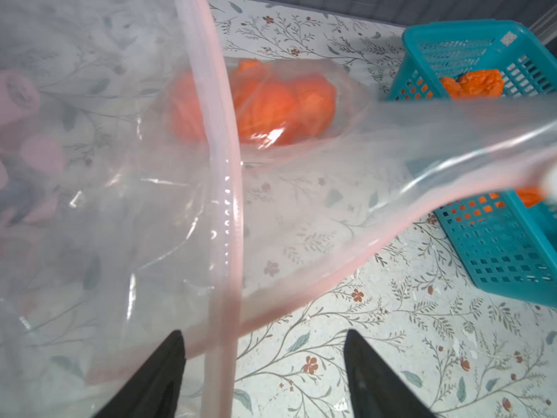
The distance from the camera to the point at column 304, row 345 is 24.4 centimetres.
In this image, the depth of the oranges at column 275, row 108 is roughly 18.8 centimetres.
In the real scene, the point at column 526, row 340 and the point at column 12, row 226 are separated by 58.5 centimetres, point to point.
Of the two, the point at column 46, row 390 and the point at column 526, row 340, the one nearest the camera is the point at column 46, row 390.
